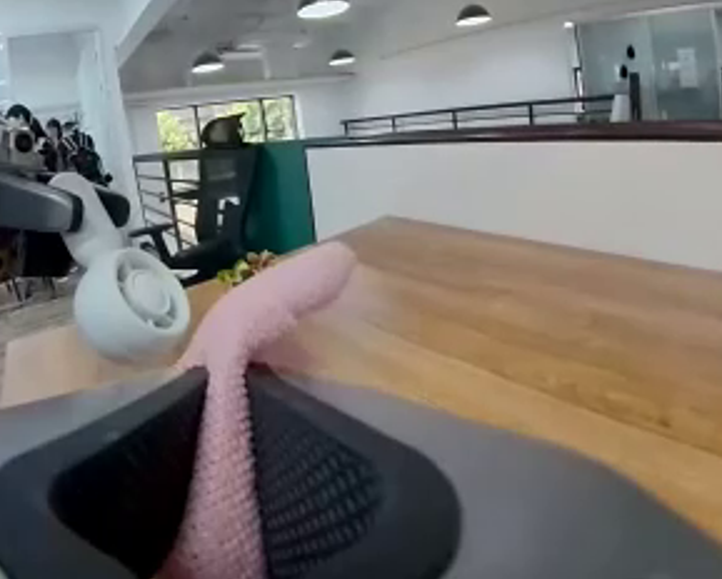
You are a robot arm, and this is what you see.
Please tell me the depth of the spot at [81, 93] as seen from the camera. 2.60 m
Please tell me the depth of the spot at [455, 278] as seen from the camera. 0.74 m
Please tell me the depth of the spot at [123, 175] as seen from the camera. 3.06 m
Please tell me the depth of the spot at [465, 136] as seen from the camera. 0.89 m
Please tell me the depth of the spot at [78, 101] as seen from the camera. 2.63 m
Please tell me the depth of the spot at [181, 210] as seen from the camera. 2.97 m
